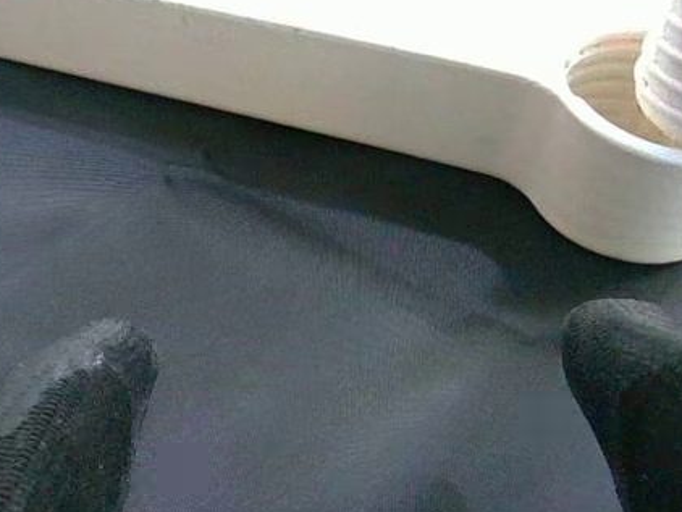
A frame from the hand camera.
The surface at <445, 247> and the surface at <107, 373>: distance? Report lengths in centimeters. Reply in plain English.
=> Close to 10.0 cm.
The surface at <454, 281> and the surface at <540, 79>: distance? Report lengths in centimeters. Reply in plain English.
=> Close to 4.9 cm.
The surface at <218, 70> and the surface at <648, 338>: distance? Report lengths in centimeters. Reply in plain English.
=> Close to 12.6 cm.
